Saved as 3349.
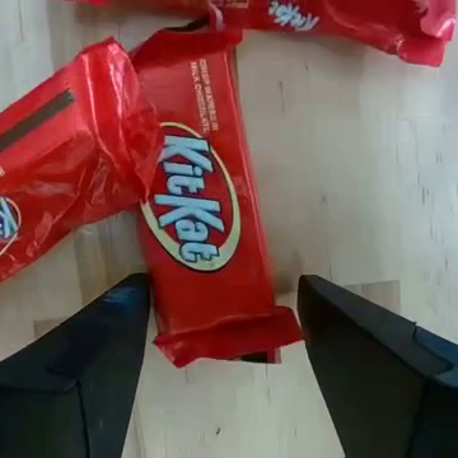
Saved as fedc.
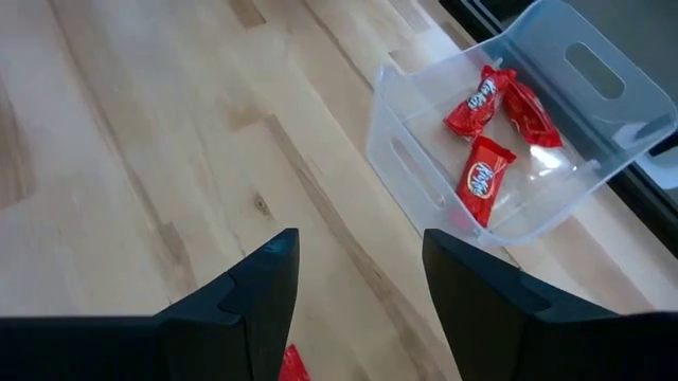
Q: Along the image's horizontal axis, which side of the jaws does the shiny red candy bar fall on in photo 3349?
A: Left.
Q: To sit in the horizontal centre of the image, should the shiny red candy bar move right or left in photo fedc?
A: Left.
